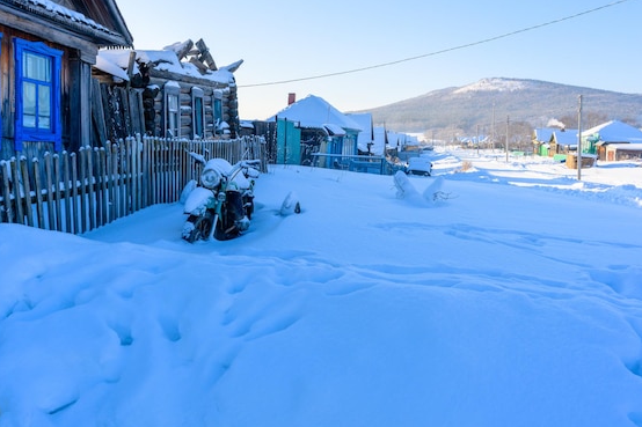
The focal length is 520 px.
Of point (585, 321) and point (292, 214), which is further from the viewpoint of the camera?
point (292, 214)

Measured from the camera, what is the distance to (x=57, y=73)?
9683 millimetres

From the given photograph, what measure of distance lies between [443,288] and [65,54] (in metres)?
9.12

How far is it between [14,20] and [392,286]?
782cm

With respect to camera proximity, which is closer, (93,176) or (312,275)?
(312,275)

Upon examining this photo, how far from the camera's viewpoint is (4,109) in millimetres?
8481

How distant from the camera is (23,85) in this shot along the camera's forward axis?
8.87m

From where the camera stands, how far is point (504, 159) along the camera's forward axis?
7831 centimetres

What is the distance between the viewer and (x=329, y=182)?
46.9 ft

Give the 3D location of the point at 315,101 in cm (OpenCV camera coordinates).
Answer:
(-35, -761, 3522)

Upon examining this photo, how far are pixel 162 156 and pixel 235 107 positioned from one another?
11.9 metres

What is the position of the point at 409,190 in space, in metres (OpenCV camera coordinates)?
(1.93, -0.50, 11.34)

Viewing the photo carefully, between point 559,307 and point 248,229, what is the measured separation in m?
5.13

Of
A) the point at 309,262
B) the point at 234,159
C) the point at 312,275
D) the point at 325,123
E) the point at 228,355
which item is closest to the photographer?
the point at 228,355

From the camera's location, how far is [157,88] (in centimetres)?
1556

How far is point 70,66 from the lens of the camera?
33.4 ft

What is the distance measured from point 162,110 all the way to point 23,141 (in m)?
7.28

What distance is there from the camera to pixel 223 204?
7.44 m

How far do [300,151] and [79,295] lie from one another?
24.5m

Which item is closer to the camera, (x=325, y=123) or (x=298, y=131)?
(x=298, y=131)

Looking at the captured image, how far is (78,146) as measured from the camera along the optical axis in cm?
1029

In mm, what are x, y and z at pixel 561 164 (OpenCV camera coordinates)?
(26238, -5309, 56773)

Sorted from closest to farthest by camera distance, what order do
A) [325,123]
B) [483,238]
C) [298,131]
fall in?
1. [483,238]
2. [298,131]
3. [325,123]
